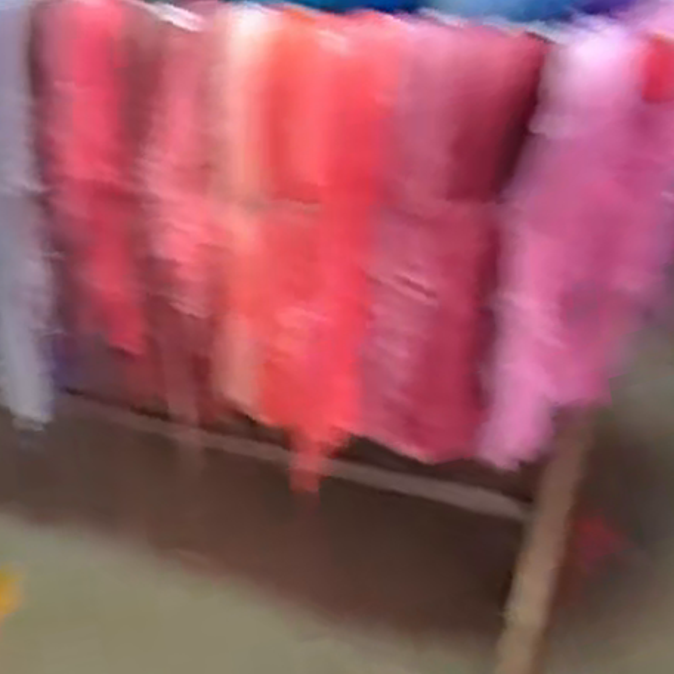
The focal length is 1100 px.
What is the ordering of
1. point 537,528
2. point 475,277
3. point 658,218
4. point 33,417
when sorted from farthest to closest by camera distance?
point 33,417 > point 537,528 > point 475,277 > point 658,218

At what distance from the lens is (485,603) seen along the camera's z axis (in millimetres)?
1580

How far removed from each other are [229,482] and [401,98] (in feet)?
2.373

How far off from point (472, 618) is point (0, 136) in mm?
936

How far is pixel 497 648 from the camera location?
5.183ft

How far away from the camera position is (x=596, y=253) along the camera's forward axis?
120.6cm

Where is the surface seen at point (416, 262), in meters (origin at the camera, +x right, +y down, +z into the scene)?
(0.091, -0.085, 1.274)

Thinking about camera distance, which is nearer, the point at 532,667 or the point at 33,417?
the point at 532,667

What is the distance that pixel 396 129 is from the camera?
3.927ft

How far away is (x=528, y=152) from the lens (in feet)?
3.839

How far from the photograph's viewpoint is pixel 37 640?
160.9 cm

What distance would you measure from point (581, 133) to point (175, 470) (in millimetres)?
859

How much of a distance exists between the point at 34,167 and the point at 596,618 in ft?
3.254

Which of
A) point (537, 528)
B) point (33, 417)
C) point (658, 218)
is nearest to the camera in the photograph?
point (658, 218)

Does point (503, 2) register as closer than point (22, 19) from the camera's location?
Yes

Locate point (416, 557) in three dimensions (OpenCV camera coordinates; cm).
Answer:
(11.6, 32.5, 160.8)

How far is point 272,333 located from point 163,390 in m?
0.236

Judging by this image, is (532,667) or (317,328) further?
(532,667)

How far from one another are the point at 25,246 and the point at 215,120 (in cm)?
36.5

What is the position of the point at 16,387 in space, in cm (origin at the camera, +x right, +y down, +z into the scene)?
(-51.7, 8.3, 176.6)

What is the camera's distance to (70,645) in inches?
62.78

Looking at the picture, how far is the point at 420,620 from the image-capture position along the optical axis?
1.643 metres

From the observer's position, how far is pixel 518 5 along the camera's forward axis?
1.192m
